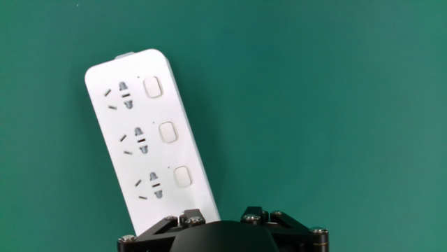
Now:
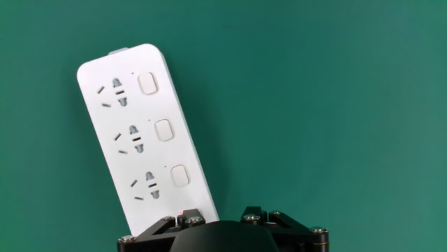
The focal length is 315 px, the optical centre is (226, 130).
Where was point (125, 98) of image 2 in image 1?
[131, 101]
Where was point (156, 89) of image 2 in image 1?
[160, 93]
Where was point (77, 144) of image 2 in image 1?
[84, 144]
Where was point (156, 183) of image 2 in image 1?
[159, 183]
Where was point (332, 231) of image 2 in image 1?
[331, 231]
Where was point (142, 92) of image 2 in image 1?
[147, 96]
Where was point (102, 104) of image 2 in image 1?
[108, 106]
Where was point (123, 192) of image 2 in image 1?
[127, 191]
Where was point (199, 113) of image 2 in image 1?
[202, 116]
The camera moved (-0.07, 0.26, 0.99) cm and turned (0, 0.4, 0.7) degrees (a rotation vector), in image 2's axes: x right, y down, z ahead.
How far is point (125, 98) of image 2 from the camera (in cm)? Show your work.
Match in image 1: (131, 101)
Lens distortion: small
With the camera's turn undone = (131, 101) rotated by (0, -0.4, -0.7) degrees = (128, 102)
Disparity in y = 102 - 98 = 4 px, too small to triangulate
Estimated depth ≈ 27.8 cm
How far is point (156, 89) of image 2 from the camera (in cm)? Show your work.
Match in image 1: (160, 93)
Lens distortion: small
With the camera's turn undone = (160, 93) rotated by (0, -0.4, -0.7) degrees = (157, 94)
Disparity in y = 94 - 89 = 5 px, too small to triangulate
Estimated depth ≈ 28.0 cm
